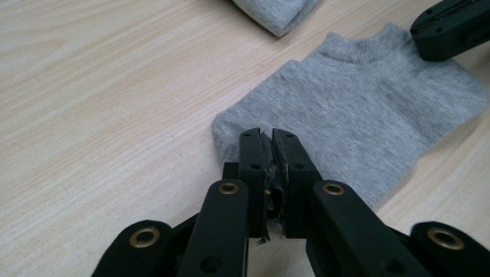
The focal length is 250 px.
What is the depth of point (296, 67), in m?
0.14
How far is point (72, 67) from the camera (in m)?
0.14
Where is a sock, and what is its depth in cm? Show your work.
Position in the image: (370, 110)
Endpoints: (296, 61), (401, 177)
Size in the image = sqrt((401 - 296)^2 + (177 - 61)^2) = 156 px
Physical size ≈ 8.1 cm
Depth = focal length * physical size / size in the image = 250 * 8.1 / 156 = 13.0 cm
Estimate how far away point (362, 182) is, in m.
0.10
